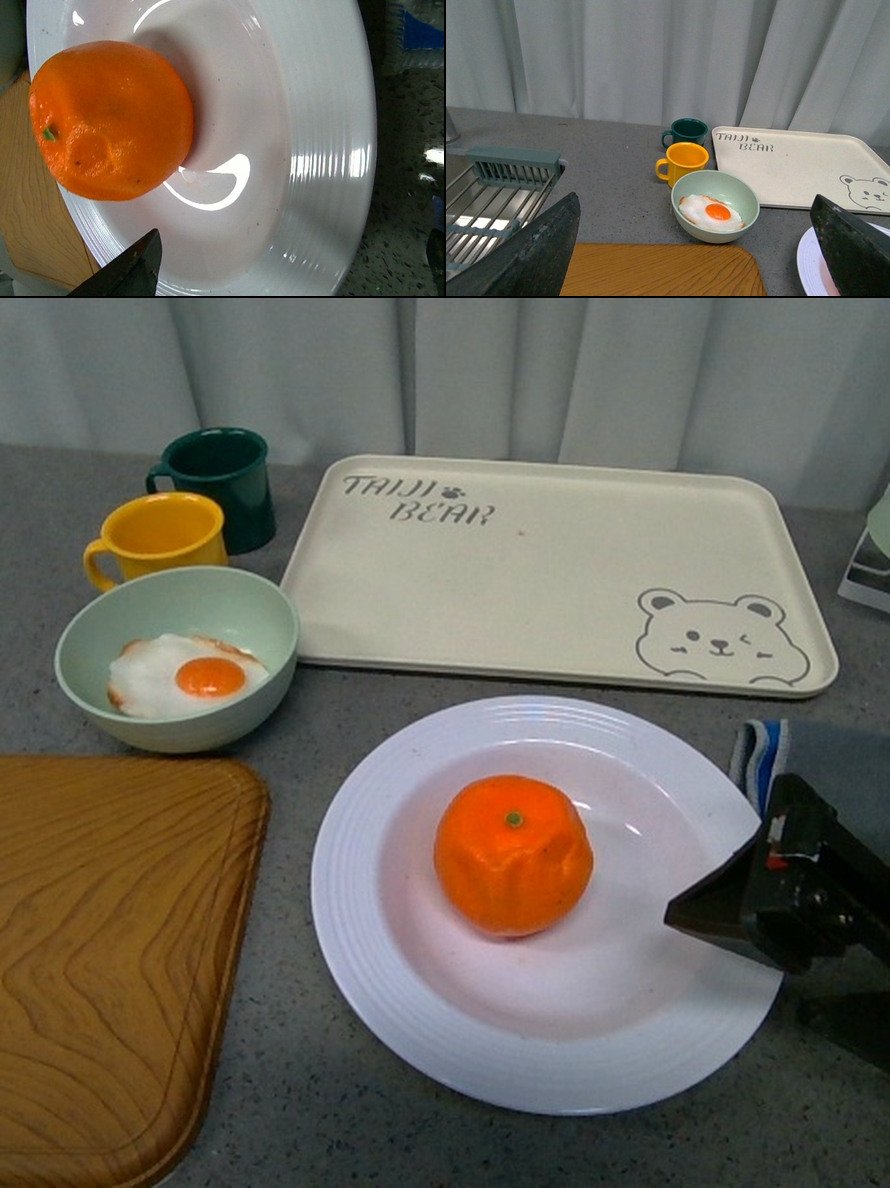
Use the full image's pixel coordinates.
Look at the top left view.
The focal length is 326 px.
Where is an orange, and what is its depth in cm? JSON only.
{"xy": [111, 121], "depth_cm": 12.7}
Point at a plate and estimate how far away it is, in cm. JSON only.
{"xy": [326, 201], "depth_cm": 10.3}
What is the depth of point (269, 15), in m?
0.100
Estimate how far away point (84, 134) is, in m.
0.127
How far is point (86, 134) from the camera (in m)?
0.127
